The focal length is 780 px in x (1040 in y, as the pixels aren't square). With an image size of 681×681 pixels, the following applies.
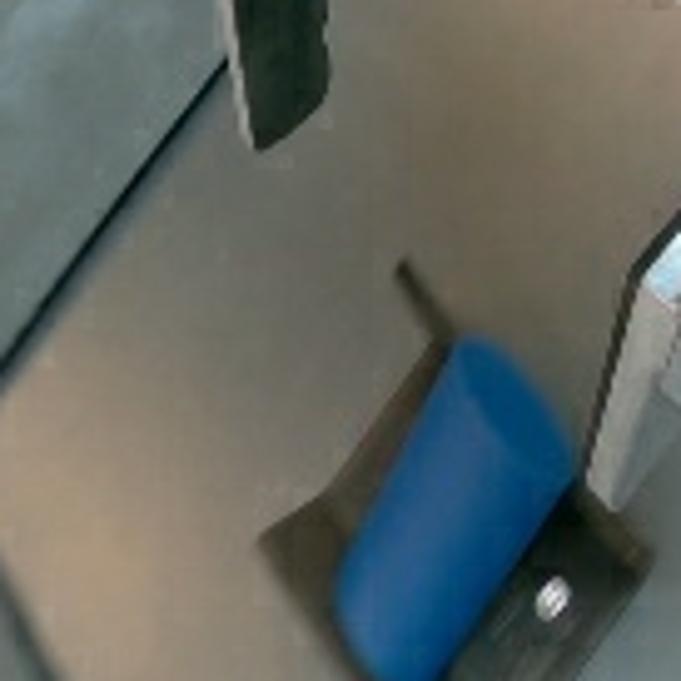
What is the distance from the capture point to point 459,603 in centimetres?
27.1

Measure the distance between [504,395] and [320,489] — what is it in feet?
0.408

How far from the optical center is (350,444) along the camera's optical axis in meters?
0.359

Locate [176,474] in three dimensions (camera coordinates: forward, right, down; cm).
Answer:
(38.4, -8.0, 5.0)

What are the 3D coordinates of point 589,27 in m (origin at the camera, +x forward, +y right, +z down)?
(0.366, 0.118, -0.111)

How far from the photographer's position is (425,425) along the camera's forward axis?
0.270 m

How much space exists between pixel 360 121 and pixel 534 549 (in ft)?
0.595

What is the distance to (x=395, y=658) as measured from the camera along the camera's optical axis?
288 mm

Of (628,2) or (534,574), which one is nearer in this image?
(534,574)

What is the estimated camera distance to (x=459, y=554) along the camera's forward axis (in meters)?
0.261

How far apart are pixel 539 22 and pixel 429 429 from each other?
0.187m

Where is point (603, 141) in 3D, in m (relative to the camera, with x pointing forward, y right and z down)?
(0.351, 0.121, -0.068)

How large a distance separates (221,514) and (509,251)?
6.48 inches

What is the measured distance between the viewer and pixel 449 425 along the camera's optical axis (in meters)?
0.258

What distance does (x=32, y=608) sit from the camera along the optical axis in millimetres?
395

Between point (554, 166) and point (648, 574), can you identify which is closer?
point (648, 574)

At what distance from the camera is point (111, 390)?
40.7 cm

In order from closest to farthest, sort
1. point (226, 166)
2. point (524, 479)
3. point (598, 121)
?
point (524, 479)
point (598, 121)
point (226, 166)

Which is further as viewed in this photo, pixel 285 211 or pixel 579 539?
pixel 285 211

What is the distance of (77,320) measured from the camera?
423 millimetres

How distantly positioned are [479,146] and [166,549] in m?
0.209

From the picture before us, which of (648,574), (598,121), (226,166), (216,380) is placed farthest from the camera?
(226,166)

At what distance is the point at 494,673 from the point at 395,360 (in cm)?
11.5
